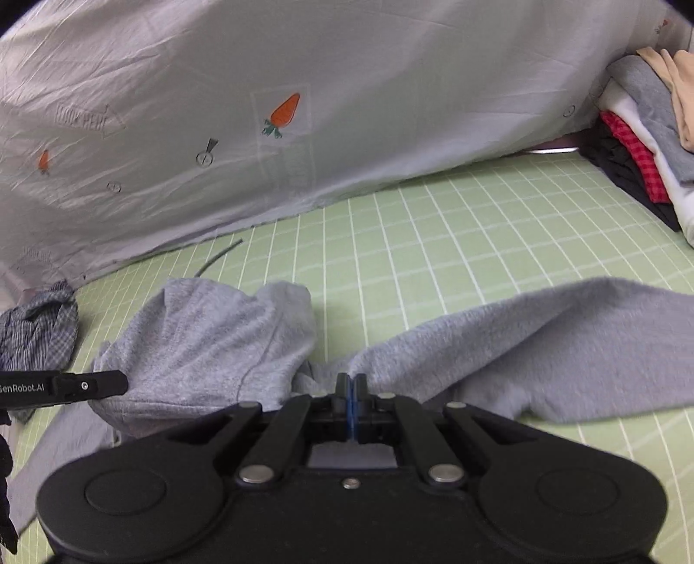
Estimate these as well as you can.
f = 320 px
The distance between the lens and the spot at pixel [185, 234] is 503 mm.
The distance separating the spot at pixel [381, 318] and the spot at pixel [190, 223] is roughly 397 mm.
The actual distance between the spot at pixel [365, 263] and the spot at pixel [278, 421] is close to 292 mm.
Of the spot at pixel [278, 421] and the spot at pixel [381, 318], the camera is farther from the spot at pixel [381, 318].
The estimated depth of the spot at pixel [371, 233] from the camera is 395 mm.
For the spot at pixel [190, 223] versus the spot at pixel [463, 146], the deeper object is the spot at pixel [190, 223].
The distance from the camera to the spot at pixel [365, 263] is 360 mm.
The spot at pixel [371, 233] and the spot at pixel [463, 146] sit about 189 mm from each other.
